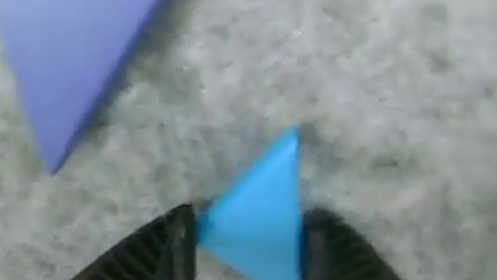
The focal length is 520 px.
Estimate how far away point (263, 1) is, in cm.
10.1
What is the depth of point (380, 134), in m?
0.11
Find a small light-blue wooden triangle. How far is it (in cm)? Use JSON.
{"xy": [263, 210], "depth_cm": 11.0}
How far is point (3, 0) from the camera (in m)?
0.10
